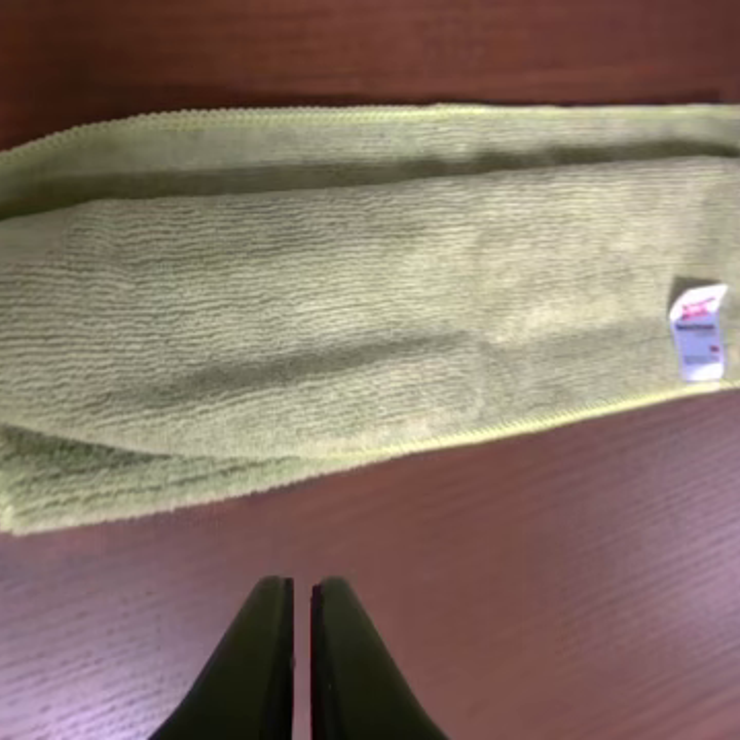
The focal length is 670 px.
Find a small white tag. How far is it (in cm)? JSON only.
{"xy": [695, 311], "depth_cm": 26.2}
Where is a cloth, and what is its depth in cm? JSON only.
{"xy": [284, 297], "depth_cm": 19.0}
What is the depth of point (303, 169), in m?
0.213
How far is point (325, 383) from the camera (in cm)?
19.2
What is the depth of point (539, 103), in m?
0.249
